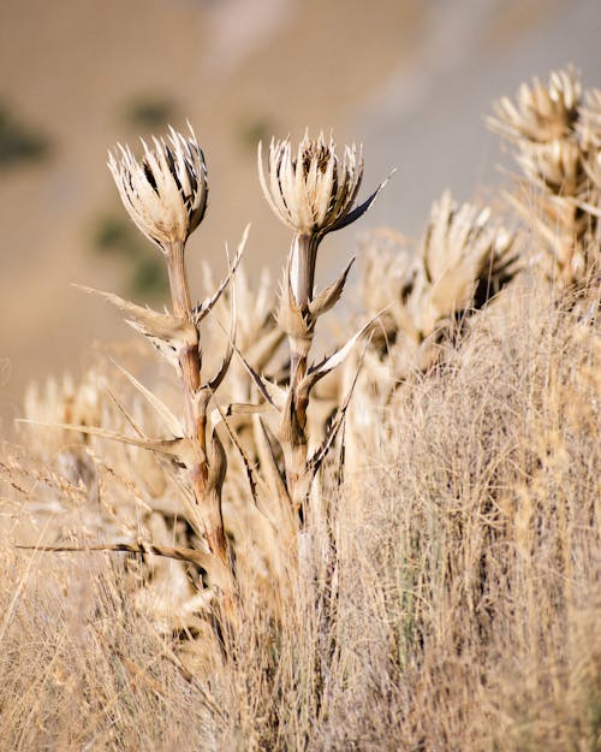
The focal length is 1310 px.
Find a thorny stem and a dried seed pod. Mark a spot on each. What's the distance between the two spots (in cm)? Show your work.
Thorny stem: pixel (195, 409), depth ≈ 93.1 cm
Dried seed pod: pixel (164, 187), depth ≈ 91.4 cm
Gap in the image plane ≈ 15.7 cm
Depth gap = 93.1 − 91.4 = 1.7 cm
Distance = √(gap in the image plane² + depth gap²) = √(15.7² + 1.7²) = 15.8 cm
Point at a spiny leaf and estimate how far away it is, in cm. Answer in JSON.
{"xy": [154, 550], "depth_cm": 92.0}
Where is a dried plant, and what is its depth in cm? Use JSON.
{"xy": [178, 342], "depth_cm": 93.5}
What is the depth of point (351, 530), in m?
0.955
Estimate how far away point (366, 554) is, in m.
0.936
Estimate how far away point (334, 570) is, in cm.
95.8
